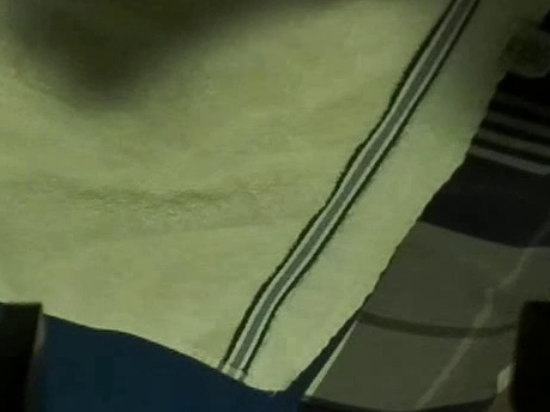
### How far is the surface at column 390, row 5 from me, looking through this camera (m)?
Around 0.450 meters

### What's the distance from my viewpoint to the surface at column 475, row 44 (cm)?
Around 47.0 centimeters

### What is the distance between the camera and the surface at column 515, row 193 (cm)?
Around 52.8 centimeters

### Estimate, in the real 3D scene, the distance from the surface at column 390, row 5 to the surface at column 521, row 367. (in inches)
Around 12.1 inches

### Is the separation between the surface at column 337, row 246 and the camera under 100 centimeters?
Yes

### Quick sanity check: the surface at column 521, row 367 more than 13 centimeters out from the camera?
Yes

